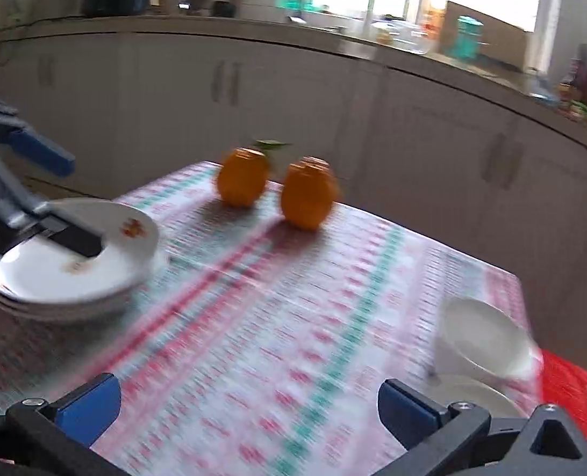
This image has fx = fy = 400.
Is the spot at pixel (214, 437) in front of the bowl at (485, 343), as seen from the camera?

Yes

Give me the range from the camera to the spot at pixel (513, 164).

99.4 cm

Quick one: depth of the spot at pixel (159, 422)?

23.8 cm

Estimate how far from the lens the spot at pixel (44, 334) is.

27.8 cm

Give an estimate of the distance between the spot at pixel (353, 379) and the bowl at (485, 343).

14.9 cm

State how much farther from the camera the spot at pixel (3, 75) is than the spot at pixel (353, 379).

108.5 cm

Depth to the spot at pixel (222, 194), please.

54.7 cm

